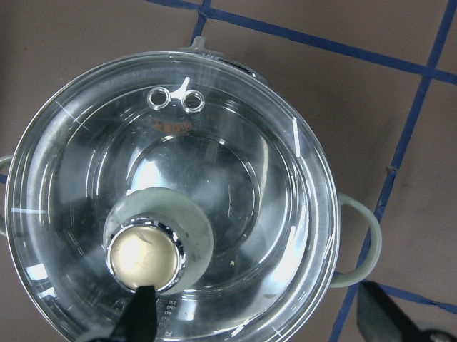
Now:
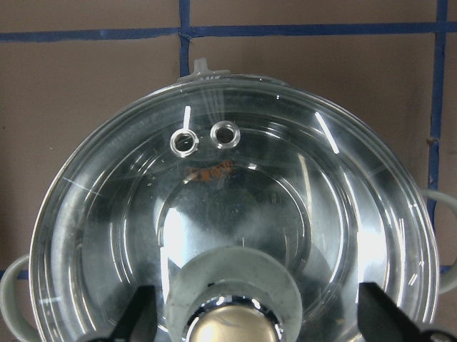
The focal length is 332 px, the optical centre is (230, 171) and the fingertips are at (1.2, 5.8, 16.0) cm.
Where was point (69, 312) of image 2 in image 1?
[34, 211]
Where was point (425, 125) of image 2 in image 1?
[390, 153]
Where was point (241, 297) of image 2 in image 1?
[166, 227]
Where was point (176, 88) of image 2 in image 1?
[167, 53]
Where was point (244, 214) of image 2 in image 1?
[205, 180]
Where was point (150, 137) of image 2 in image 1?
[138, 88]
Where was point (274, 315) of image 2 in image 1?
[182, 249]
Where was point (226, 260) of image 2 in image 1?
[162, 198]
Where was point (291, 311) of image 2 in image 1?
[202, 253]
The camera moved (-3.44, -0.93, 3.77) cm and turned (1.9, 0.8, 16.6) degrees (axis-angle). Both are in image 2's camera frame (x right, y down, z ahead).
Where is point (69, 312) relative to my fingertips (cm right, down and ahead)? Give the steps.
Same point in image 1: (34, 211)
Lens distortion: small
Corrected for the turn = (34, 211) rotated by (-1.9, -0.8, -16.6) degrees = (48, 278)
Parallax in y = 278 - 312 = -34 px
Pixels from centre = 278 - 171 = 107 px
Depth = (focal length * move down - pixels from centre * move ahead) / parallax = (332 * (-0.93) - 107 * 3.77) / (-34) = (-308.76 - 403.39) / (-34) = -712.15 / (-34) = 20.9 cm
Right of the camera = (x - centre x) * depth / focal length = (69 - 230) * 20.9 / 332 = -10.1 cm
Down from the camera = (y - centre y) * depth / focal length = (312 - 171) * 20.9 / 332 = 8.9 cm
From the fingertips = (right, down, depth) - fingertips = (-10.1, 8.9, 20.9) - (1.2, 5.8, 16.0) = (-11.3, 3.1, 4.9) cm
Would closing now pinch that exact spot? no
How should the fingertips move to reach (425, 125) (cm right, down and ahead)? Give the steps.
Same point in image 1: (390, 153)
Lens distortion: small
Corrected for the turn = (390, 153) rotated by (-1.9, -0.8, -16.6) degrees = (374, 120)
Parallax in x = 374 - 425 = -51 px
Pixels from centre = 374 - 230 = 144 px
Depth = (focal length * move right - pixels from centre * move ahead) / parallax = (332 * (-3.44) - 144 * 3.77) / (-51) = (-1142.08 - 542.88) / (-51) = -1684.96 / (-51) = 33.0 cm
Right of the camera: about 19.6 cm
Down from the camera: about -4.6 cm
From the fingertips = (right, down, depth) - fingertips = (19.6, -4.6, 33.0) - (1.2, 5.8, 16.0) = (18.4, -10.4, 17.0) cm
Would closing now pinch that exact spot? no
